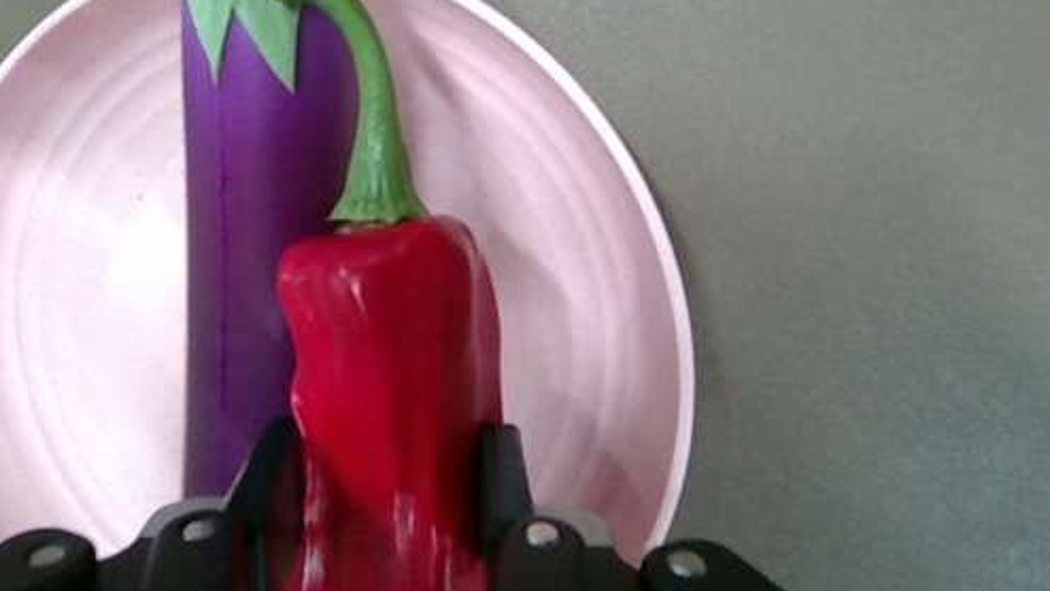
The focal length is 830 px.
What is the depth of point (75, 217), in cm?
22.7
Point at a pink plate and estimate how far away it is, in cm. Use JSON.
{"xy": [56, 232], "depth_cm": 22.7}
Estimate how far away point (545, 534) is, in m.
0.117
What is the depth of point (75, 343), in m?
0.233
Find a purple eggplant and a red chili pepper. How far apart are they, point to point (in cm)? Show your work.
Purple eggplant: at (268, 79), depth ≈ 15.4 cm
Red chili pepper: at (385, 298), depth ≈ 13.9 cm
Difference in the image plane ≈ 4.5 cm
Depth difference = 15.4 - 13.9 = 1.5 cm
Distance = √(difference in the image plane² + depth difference²) = √(4.5² + 1.5²) = 4.7 cm
